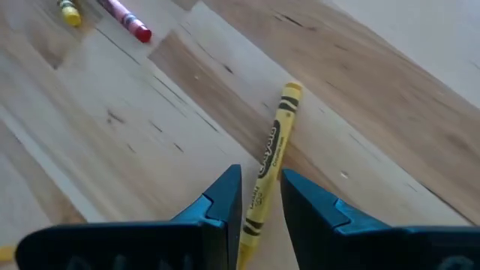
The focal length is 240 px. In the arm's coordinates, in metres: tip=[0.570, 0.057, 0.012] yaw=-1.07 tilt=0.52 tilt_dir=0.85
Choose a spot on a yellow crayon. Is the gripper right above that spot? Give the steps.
Yellow crayon: pixel (268, 162)
Spot straight below the gripper: (269, 176)
Gap right in the picture: about -0.001 m
Gap up in the picture: about 0.007 m
Picture right, in the arm's axes = (cos(yaw), sin(yaw)) = (cos(-1.07), sin(-1.07)) = (0.480, -0.877)
Picture up, in the arm's axes = (-sin(yaw), cos(yaw)) = (0.877, 0.480)
Move = gap right * picture right + gap up * picture up = -0.001 * (0.480, -0.877) + 0.007 * (0.877, 0.480) = (0.006, 0.004) m
Target = tip + move = (0.570, 0.057) + (0.006, 0.004) = (0.576, 0.061) m
Distance to move = sqrt(0.006^2 + 0.004^2) = 0.007 m
Lined up (within 0.02 m)? 0.007 < 0.02, so yes
